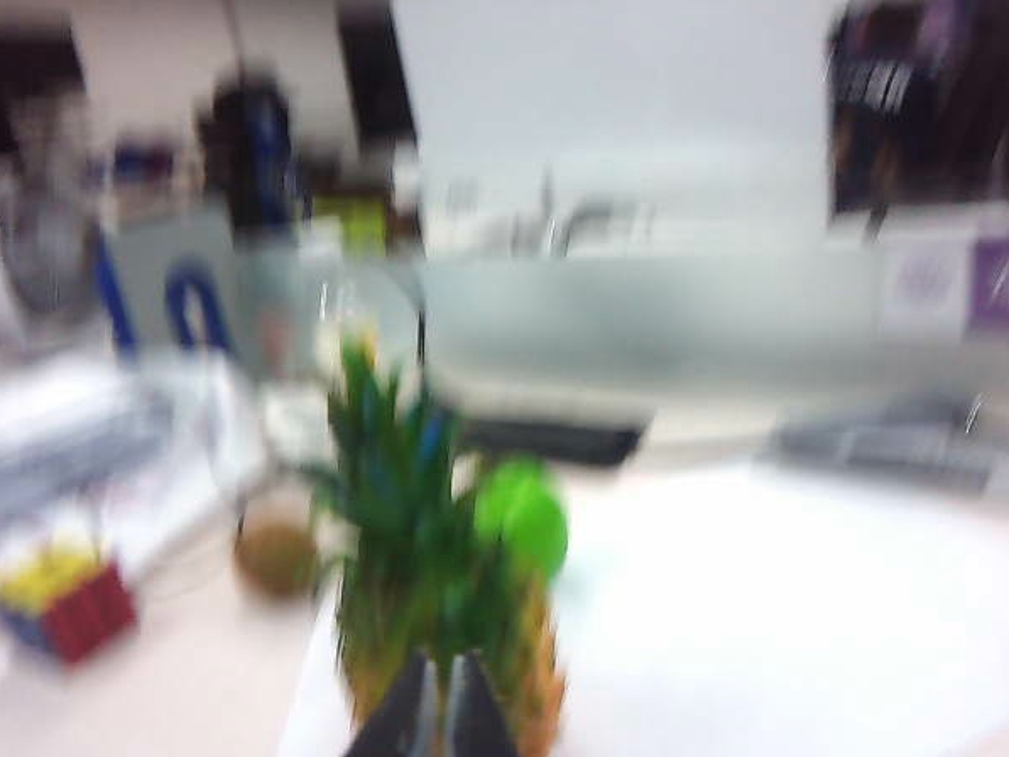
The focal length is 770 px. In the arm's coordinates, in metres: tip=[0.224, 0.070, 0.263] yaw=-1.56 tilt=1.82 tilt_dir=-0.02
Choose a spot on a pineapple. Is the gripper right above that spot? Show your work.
Pineapple: pixel (430, 609)
Spot straight below the gripper: below the image
Gap right in the image ~ -0.044 m
Gap up in the image ~ 0.183 m
Image right, in the arm's axes = (cos(yaw), sin(yaw)) = (cos(-1.56), sin(-1.56)) = (0.011, -1.000)
Image up, in the arm's axes = (-sin(yaw), cos(yaw)) = (1.000, 0.011)
Move = gap right * image right + gap up * image up = -0.044 * (0.011, -1.000) + 0.183 * (1.000, 0.011) = (0.183, 0.046) m
Target = tip + move = (0.224, 0.070) + (0.183, 0.046) = (0.407, 0.116) m
Length of the move = sqrt(0.183**2 + 0.046**2) = 0.189 m
Lined up (within 0.02 m)? 0.189 >= 0.02, so no
